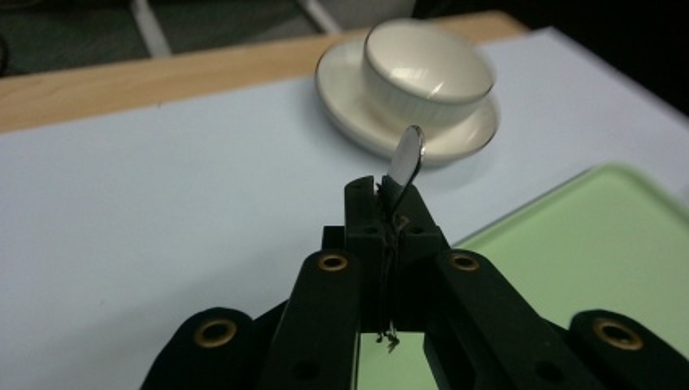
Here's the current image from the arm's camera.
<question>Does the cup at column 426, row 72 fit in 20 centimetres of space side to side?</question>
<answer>yes</answer>
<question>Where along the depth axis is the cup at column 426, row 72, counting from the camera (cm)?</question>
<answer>34.2 centimetres</answer>
